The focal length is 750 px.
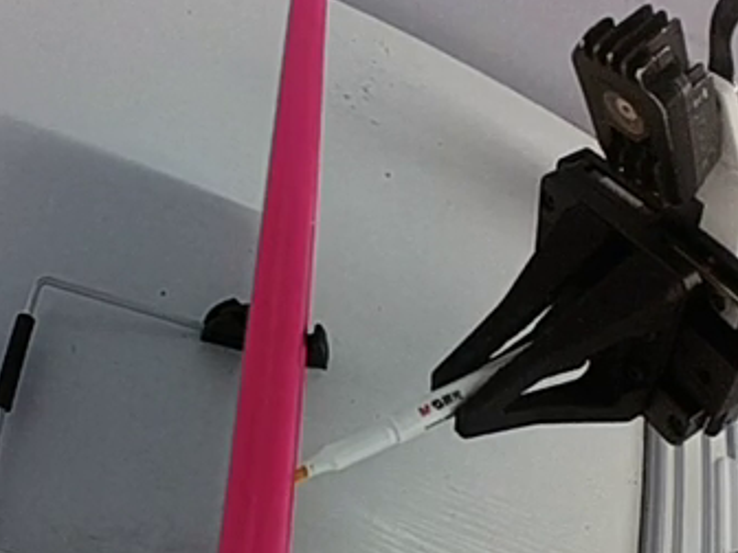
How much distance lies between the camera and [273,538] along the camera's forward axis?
68mm

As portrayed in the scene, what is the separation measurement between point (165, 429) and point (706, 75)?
305mm

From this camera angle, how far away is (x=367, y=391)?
442 millimetres

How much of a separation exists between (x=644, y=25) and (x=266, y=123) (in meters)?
0.403

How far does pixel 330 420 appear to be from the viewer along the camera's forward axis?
0.419 m

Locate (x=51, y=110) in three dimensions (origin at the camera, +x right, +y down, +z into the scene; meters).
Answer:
(-0.219, -0.121, 0.485)

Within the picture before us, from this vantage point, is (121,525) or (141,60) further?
(141,60)

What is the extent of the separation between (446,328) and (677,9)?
43.4 cm

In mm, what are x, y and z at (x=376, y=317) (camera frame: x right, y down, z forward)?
(5, 26, 482)

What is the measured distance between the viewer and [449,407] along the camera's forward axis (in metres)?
0.234

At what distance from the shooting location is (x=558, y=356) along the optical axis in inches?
9.07

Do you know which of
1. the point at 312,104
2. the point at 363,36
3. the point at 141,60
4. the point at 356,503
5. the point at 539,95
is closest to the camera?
the point at 312,104

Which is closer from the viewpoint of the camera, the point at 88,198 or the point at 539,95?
the point at 88,198

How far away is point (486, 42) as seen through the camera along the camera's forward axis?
760mm

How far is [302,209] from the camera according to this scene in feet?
0.301

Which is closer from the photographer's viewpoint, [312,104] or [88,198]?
[312,104]

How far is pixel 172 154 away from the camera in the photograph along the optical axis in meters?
0.501

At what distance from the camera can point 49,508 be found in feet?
1.060

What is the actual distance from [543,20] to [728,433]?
43.2 cm

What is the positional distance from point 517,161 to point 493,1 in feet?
0.609

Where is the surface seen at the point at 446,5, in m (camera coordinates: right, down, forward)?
(0.087, -0.280, 0.743)

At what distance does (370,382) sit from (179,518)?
14.8 centimetres

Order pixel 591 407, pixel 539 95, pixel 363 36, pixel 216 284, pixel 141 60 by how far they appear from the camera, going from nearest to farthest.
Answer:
pixel 591 407 < pixel 216 284 < pixel 141 60 < pixel 363 36 < pixel 539 95
